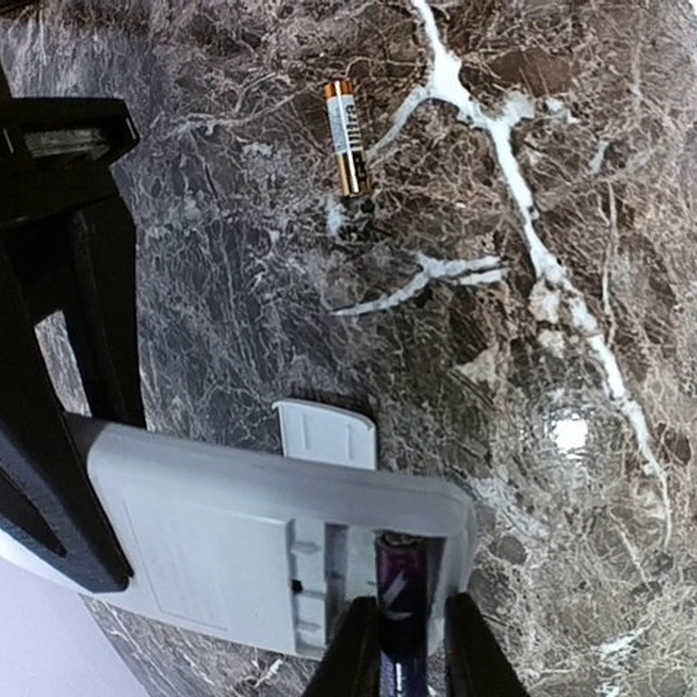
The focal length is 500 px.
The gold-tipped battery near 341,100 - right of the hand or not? no
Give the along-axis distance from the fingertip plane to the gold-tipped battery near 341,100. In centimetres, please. about 12.0 cm
